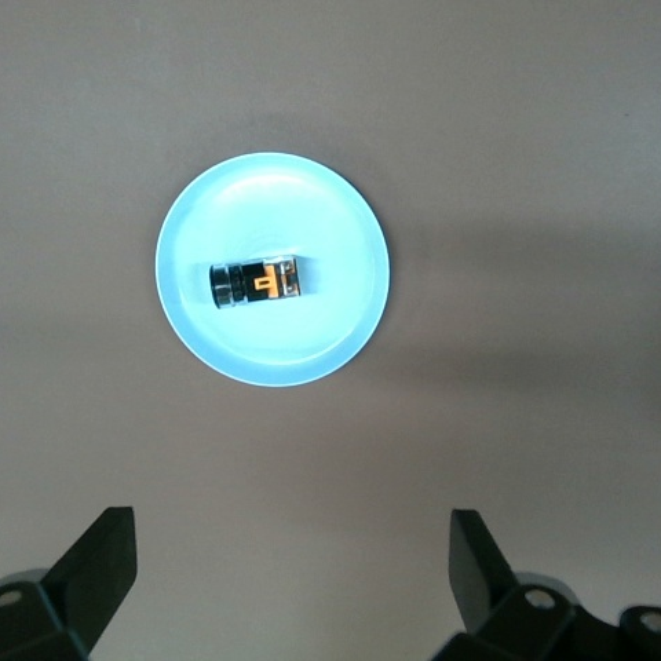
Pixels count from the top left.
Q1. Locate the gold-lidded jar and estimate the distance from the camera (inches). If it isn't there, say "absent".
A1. absent

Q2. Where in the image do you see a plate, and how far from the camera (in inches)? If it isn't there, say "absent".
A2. (282, 353), 18 inches

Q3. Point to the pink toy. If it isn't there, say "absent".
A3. absent

